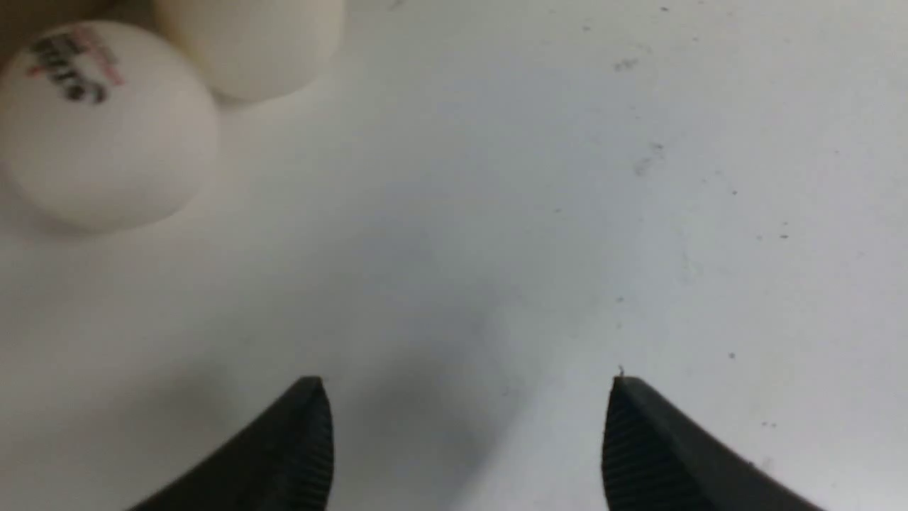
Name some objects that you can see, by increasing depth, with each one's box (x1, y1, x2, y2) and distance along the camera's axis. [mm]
1. white ping pong ball: [0, 21, 218, 231], 114 mm
2. white ping pong ball: [154, 0, 346, 101], 134 mm

